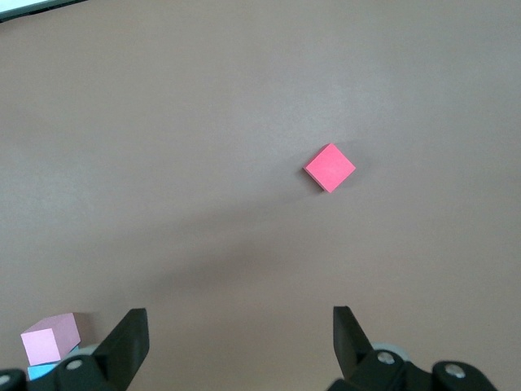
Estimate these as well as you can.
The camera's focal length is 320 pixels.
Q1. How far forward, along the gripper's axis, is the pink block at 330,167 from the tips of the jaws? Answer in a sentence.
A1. The pink block at 330,167 lies ahead of the gripper tips, along the gripper axis, by 35.9 centimetres.

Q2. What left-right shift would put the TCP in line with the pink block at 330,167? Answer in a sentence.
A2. The sideways correction needed to align the end effector with the pink block at 330,167 is 12.4 centimetres right.

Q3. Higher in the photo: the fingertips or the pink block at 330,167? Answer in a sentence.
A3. In the photo, the pink block at 330,167 appears higher than the fingertips.

